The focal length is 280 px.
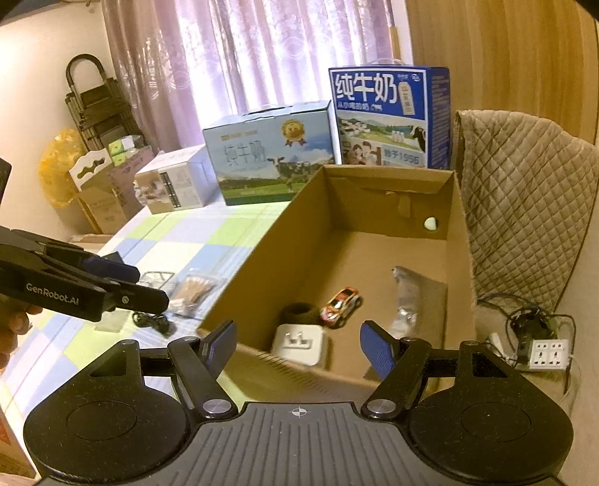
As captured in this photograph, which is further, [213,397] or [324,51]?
[324,51]

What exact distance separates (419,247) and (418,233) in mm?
27

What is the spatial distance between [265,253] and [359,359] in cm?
16.4

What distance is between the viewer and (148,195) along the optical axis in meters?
0.677

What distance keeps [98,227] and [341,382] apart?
5.596 feet

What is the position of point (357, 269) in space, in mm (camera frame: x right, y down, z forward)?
(89, 16, 422)

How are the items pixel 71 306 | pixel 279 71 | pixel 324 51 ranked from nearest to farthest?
1. pixel 71 306
2. pixel 324 51
3. pixel 279 71

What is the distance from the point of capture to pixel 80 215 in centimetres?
135.8

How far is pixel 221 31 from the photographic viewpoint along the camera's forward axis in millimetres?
1097

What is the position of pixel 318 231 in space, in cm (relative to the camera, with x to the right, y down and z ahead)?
(3.1, -4.4, 44.5)

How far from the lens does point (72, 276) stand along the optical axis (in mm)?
122

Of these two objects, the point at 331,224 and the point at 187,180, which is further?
the point at 187,180

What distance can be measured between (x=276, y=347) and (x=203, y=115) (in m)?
1.665

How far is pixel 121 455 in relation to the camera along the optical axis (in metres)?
0.035

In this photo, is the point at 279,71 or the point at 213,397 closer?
the point at 213,397

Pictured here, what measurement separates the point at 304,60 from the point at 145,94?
115.7 centimetres

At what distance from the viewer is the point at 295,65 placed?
1.202 meters

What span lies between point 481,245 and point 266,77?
1335 millimetres

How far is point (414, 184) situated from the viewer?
1.263 ft

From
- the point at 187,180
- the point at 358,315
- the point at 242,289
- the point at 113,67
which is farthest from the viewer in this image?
the point at 113,67

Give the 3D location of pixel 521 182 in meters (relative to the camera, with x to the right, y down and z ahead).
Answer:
(0.479, -0.164, 0.445)

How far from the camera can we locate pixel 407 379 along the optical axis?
68 mm

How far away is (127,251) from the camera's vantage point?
0.599 metres
